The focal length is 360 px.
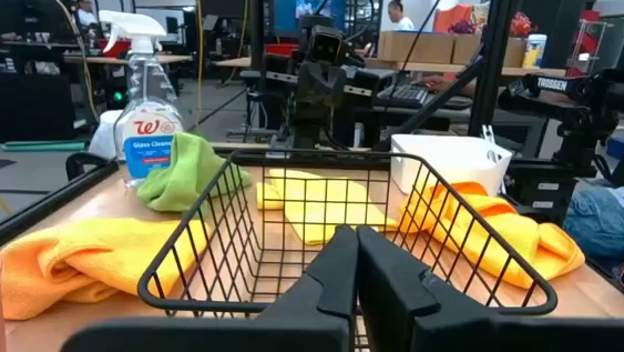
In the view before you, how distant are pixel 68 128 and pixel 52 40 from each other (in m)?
0.98

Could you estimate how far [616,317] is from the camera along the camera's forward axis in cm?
35.7

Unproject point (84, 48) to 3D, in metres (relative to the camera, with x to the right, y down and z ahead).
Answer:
(-2.660, -1.492, 4.299)

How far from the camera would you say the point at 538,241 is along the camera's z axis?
1.497 ft

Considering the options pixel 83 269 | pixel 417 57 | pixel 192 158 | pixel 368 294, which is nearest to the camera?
pixel 368 294

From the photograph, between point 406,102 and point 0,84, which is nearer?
point 406,102

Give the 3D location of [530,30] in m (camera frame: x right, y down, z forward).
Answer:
(1.796, -1.192, 2.912)

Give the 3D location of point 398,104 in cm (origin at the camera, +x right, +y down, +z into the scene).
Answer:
(28.0, -22.8, 115.9)

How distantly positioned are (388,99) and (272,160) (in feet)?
1.85

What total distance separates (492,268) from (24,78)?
15.921 ft

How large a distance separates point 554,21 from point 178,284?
3.43 metres

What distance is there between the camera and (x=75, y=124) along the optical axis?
163.41 inches

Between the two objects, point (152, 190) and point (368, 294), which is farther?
point (152, 190)

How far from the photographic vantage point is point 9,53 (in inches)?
150.87

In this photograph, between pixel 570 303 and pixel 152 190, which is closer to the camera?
pixel 570 303

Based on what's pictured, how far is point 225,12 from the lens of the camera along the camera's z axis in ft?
15.42

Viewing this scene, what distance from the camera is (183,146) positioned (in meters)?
0.54

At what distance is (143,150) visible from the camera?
2.034 ft

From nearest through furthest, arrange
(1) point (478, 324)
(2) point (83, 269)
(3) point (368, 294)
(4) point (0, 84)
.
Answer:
(1) point (478, 324) < (3) point (368, 294) < (2) point (83, 269) < (4) point (0, 84)

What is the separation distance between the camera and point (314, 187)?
59.2 centimetres

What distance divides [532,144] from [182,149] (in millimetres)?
3308

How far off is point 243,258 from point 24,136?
4.68 meters

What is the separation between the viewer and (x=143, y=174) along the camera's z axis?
0.63 meters
